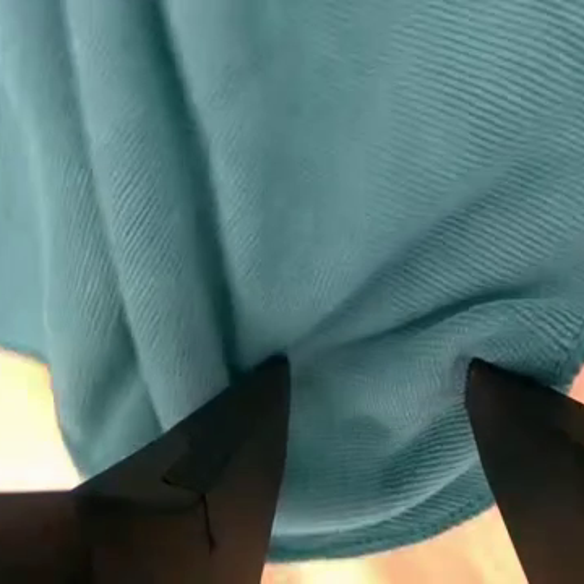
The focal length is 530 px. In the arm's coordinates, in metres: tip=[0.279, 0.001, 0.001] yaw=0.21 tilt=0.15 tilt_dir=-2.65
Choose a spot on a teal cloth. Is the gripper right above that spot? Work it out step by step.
Teal cloth: at (161, 192)
Spot straight below the gripper: (387, 383)
Error right in the picture ≈ -0.045 m
Error up in the picture ≈ 0.038 m
Picture right, in the arm's axes = (cos(yaw), sin(yaw)) = (cos(0.21), sin(0.21)) = (0.978, 0.208)
Picture up, in the arm's axes = (-sin(yaw), cos(yaw)) = (-0.208, 0.978)
Move = error right · picture right + error up · picture up = -0.045 · (0.978, 0.208) + 0.038 · (-0.208, 0.978) = (-0.052, 0.028) m
Target = tip + move = (0.279, 0.001) + (-0.052, 0.028) = (0.227, 0.029) m
Distance to move = √((-0.052)² + 0.028²) = 0.059 m
Lined up (within 0.02 m)? 0.059 ≥ 0.02, so no
